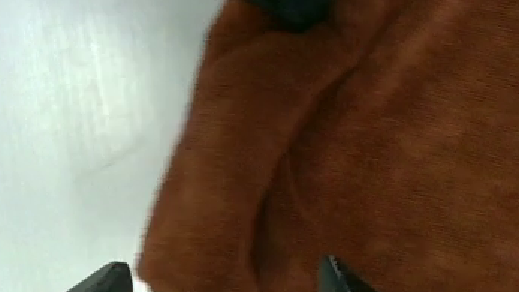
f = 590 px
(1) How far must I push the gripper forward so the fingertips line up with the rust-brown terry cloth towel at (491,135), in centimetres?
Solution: 7.7
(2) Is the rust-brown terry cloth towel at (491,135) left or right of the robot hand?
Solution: right
